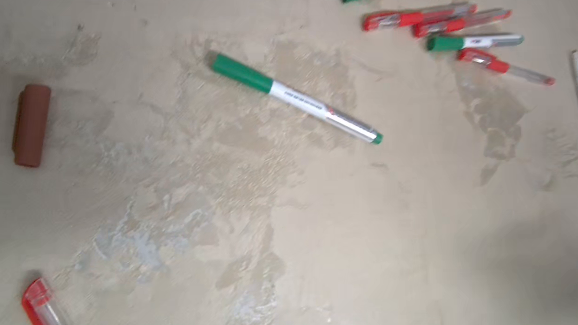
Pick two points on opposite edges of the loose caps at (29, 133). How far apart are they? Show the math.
Physical size ≈ 4.3 cm
Edge pixels: (24, 166), (37, 84)
Size in pixels = √((37 - 24)² + (166 - 84)²) = 83 px
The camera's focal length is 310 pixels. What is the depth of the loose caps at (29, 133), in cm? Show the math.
Distance from the camera = focal length × physical size / size in pixels = 310 × 4.3 / 83 = 16.1 cm
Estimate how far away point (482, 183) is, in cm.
31.1
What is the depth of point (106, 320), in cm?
17.9
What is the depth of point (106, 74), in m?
0.19
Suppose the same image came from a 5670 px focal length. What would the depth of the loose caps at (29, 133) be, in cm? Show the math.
Distance from the camera = focal length × physical size / size in pixels = 5670 × 4.3 / 83 = 293.7 cm
